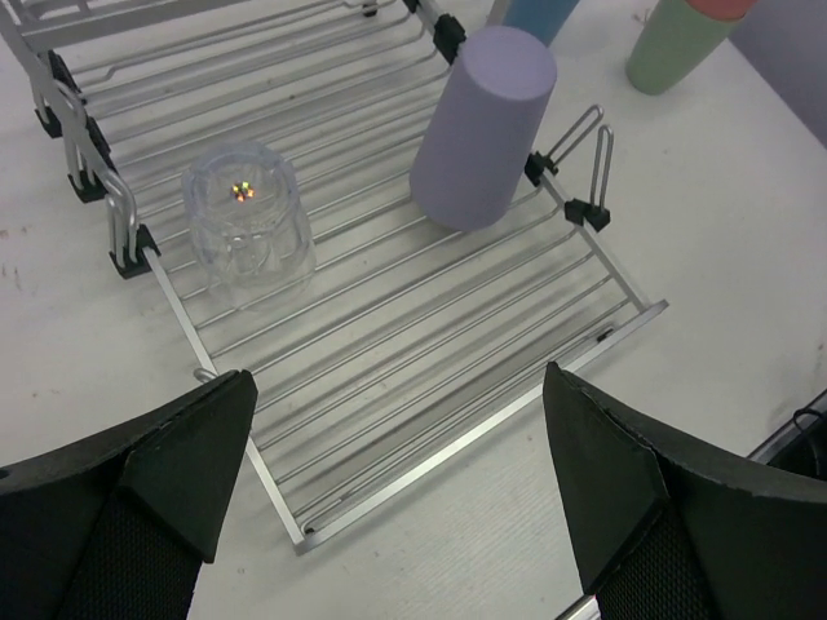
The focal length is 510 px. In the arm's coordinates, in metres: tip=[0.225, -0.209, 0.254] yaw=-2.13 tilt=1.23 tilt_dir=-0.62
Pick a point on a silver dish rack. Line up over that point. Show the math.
Silver dish rack: pixel (418, 341)
Spot straight below the gripper: (351, 470)
Offset right in the image ≈ 0.049 m
Offset up in the image ≈ 0.103 m
Image right, in the arm's axes = (cos(yaw), sin(yaw)) = (cos(-2.13), sin(-2.13)) = (-0.531, -0.848)
Image up, in the arm's axes = (-sin(yaw), cos(yaw)) = (0.848, -0.531)
Move = offset right × image right + offset up × image up = 0.049 × (-0.531, -0.848) + 0.103 × (0.848, -0.531) = (0.061, -0.096) m
Target = tip + move = (0.225, -0.209) + (0.061, -0.096) = (0.286, -0.305) m
Distance to move = √(0.061² + (-0.096)²) = 0.114 m
Lined up to begin with (within 0.02 m)? 0.114 ≥ 0.02, so no
